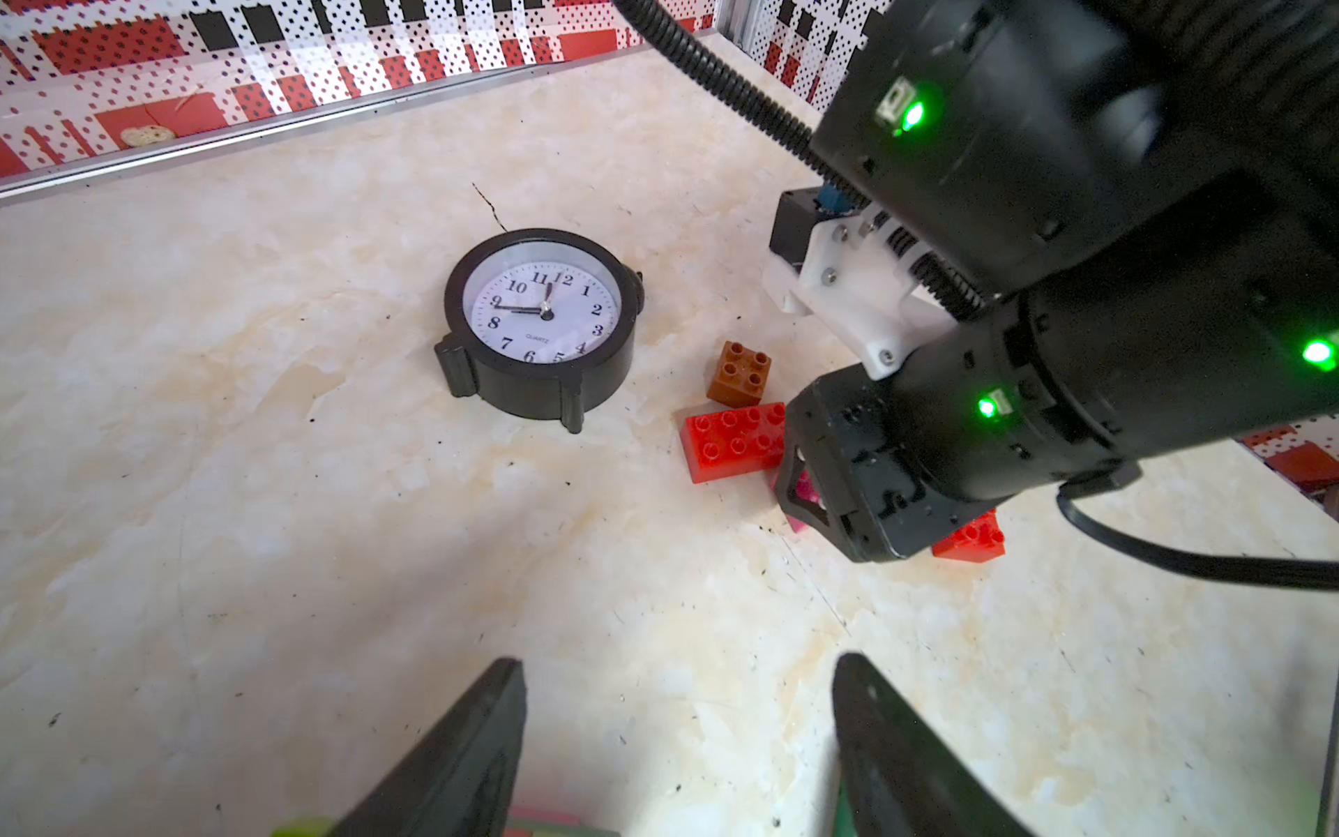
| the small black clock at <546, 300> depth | 278mm |
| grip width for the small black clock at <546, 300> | 104mm |
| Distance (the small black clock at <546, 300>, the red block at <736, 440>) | 135mm |
